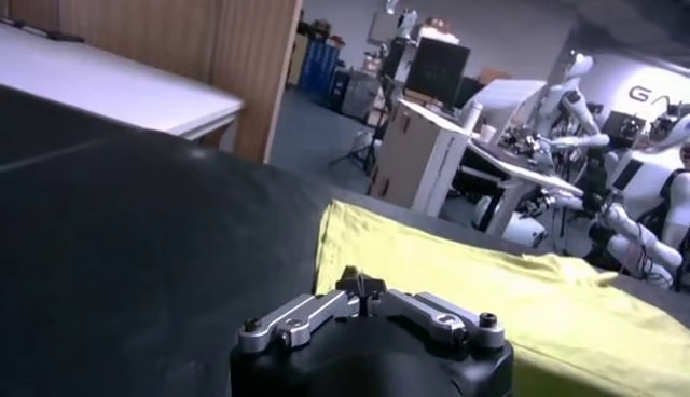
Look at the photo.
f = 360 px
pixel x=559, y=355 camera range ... 359 mm
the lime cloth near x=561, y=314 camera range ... 443 mm
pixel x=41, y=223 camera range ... 308 mm
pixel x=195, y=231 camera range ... 372 mm
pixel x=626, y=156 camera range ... 1876 mm
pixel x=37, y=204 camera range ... 331 mm
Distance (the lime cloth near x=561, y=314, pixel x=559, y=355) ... 100 mm
